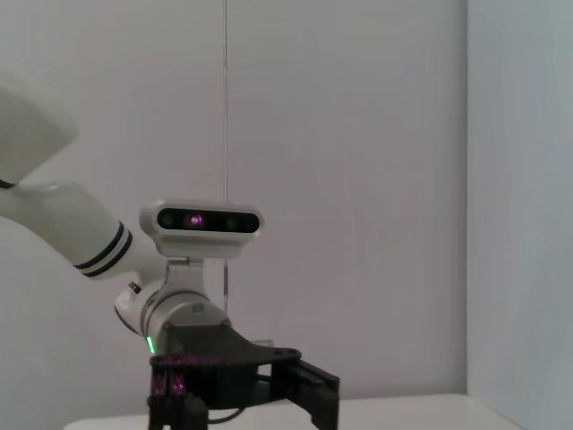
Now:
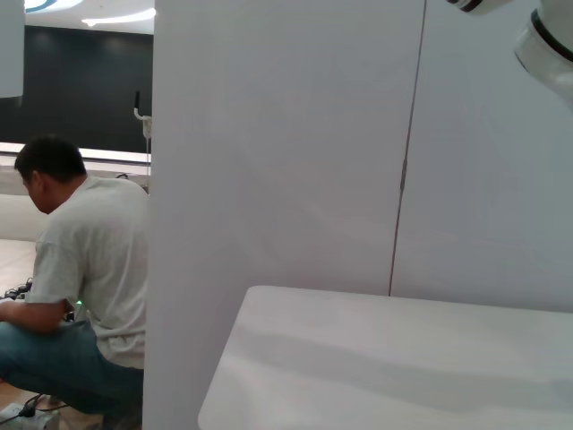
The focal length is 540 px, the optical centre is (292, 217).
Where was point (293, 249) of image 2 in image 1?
[121, 373]
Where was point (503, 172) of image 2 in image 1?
[321, 269]
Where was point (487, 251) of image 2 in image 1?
[317, 346]
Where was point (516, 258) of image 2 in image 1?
[344, 350]
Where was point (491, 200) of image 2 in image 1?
[313, 297]
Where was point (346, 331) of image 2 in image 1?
out of view
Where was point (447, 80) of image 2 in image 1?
[258, 188]
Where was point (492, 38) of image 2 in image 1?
[294, 148]
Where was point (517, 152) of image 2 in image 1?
[331, 249]
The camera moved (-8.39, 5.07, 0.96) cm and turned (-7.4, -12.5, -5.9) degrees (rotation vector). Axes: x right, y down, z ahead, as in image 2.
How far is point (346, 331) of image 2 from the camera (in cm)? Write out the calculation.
Match in image 1: out of view, so can't triangulate
Depth ≈ 63.1 cm
